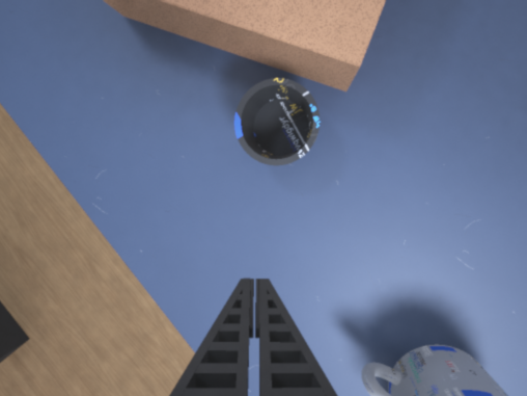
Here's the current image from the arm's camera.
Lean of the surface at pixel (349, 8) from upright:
90°
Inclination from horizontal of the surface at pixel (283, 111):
0°
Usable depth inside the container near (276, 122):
37 mm
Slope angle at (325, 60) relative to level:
89°
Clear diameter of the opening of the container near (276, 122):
51 mm
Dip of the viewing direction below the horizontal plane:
80°
